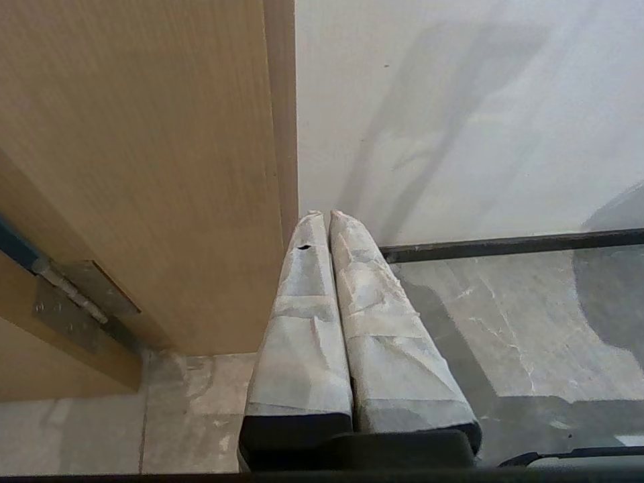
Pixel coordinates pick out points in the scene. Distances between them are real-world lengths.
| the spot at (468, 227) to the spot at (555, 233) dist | 18.6 centimetres. |
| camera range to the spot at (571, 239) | 84.9 centimetres. |
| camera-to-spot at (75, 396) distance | 65.3 centimetres. |
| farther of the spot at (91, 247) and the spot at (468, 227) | The spot at (468, 227). |
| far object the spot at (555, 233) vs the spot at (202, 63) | The spot at (555, 233). |
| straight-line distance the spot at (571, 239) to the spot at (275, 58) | 78.0 centimetres. |
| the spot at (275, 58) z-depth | 24.8 centimetres. |
